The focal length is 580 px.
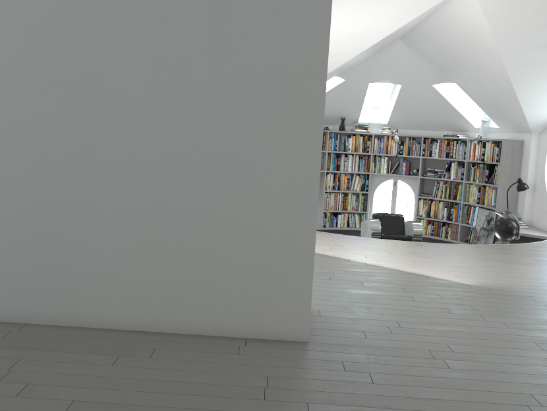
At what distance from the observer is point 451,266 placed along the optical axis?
19.2ft

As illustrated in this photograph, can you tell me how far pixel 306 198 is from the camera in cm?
333

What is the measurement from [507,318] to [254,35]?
8.69 feet

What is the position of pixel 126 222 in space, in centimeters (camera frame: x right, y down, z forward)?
(-85, 10, 335)

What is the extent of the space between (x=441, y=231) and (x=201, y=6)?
881 centimetres

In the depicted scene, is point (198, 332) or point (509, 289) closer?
point (198, 332)

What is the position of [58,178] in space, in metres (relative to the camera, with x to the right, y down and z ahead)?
(-1.24, -0.16, 3.33)

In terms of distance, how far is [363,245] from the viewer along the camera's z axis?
677 cm

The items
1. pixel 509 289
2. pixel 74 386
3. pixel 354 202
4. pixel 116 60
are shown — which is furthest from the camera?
pixel 354 202

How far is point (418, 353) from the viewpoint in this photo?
3363 millimetres

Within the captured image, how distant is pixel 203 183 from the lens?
3326 millimetres

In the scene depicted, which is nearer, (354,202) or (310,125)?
(310,125)

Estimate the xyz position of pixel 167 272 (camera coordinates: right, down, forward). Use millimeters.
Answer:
(-618, 386, 3387)

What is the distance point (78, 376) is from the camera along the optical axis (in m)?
2.76

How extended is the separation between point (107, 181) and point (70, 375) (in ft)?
3.59

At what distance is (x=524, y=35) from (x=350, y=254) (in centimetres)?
334

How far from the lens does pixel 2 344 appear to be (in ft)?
10.1

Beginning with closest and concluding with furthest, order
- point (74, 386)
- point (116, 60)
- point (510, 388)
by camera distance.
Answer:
point (74, 386) → point (510, 388) → point (116, 60)

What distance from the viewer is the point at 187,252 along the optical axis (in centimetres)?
337

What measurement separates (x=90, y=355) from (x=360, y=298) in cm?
216

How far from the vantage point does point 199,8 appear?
3.21 meters

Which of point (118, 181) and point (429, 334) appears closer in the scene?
point (118, 181)

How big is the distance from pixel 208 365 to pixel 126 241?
89 cm
